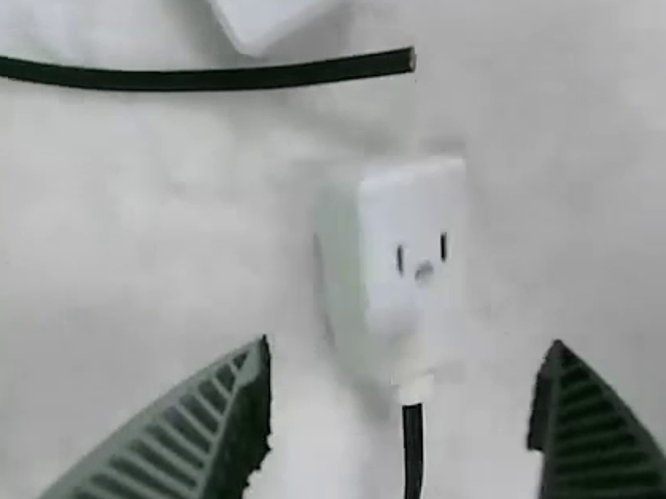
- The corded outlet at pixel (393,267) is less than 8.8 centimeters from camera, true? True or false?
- False.
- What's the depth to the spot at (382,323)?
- 16.9 centimeters.
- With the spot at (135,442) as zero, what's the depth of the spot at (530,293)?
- 6.8 centimeters.
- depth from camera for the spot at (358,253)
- 16.4 centimeters.
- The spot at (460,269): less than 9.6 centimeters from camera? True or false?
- False.
